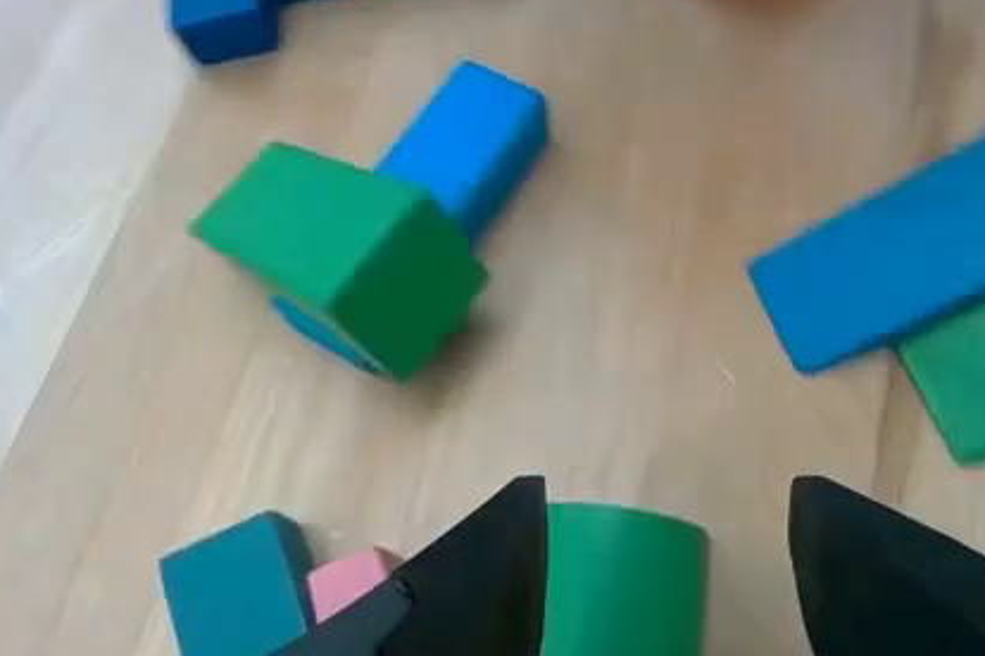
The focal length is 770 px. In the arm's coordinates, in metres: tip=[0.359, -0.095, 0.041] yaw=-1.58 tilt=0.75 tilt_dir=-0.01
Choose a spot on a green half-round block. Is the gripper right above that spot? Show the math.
Green half-round block: pixel (626, 571)
Spot straight below the gripper: (647, 562)
Offset right in the picture ≈ -0.004 m
Offset up in the picture ≈ -0.001 m
Picture right, in the arm's axes = (cos(yaw), sin(yaw)) = (cos(-1.58), sin(-1.58)) = (-0.009, -1.000)
Picture up, in the arm's axes = (-sin(yaw), cos(yaw)) = (1.000, -0.009)
Move = offset right × picture right + offset up × picture up = -0.004 × (-0.009, -1.000) + (-0.001) × (1.000, -0.009) = (-0.001, 0.004) m
Goal = tip + move = (0.359, -0.095) + (-0.001, 0.004) = (0.358, -0.091) m
Length of the move = √((-0.001)² + 0.004²) = 0.004 m
Lined up (within 0.02 m)? 0.004 < 0.02, so yes
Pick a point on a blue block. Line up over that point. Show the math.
Blue block: pixel (950, 236)
Spot straight below the gripper: (647, 562)
Offset right in the picture ≈ 0.064 m
Offset up in the picture ≈ 0.066 m
Picture right, in the arm's axes = (cos(yaw), sin(yaw)) = (cos(-1.58), sin(-1.58)) = (-0.009, -1.000)
Picture up, in the arm's axes = (-sin(yaw), cos(yaw)) = (1.000, -0.009)
Move = offset right × picture right + offset up × picture up = 0.064 × (-0.009, -1.000) + 0.066 × (1.000, -0.009) = (0.065, -0.065) m
Goal = tip + move = (0.359, -0.095) + (0.065, -0.065) = (0.424, -0.160) m
Length of the move = √(0.065² + (-0.065)²) = 0.092 m
Lined up to begin with (within 0.02 m)? 0.092 ≥ 0.02, so no
